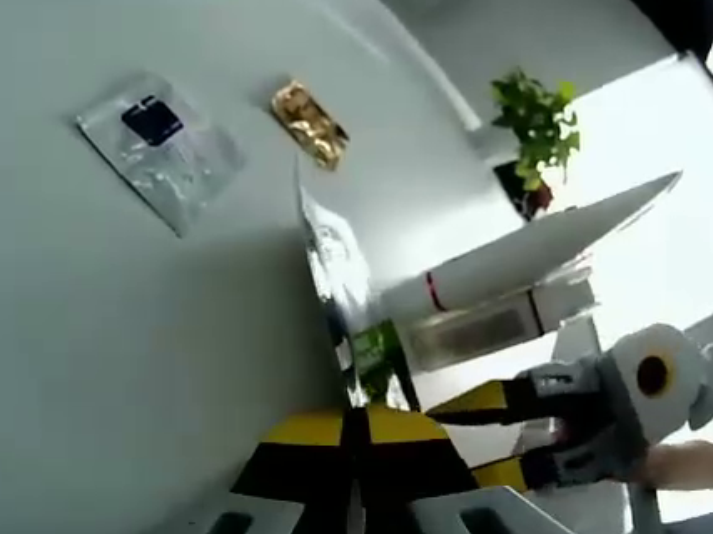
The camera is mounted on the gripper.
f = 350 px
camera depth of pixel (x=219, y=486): 3.6 inches
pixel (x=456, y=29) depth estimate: 88.1 inches
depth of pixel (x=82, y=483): 2.3 inches
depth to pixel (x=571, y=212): 6.0 inches
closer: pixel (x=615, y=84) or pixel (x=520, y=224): pixel (x=520, y=224)
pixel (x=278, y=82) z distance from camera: 8.4 inches
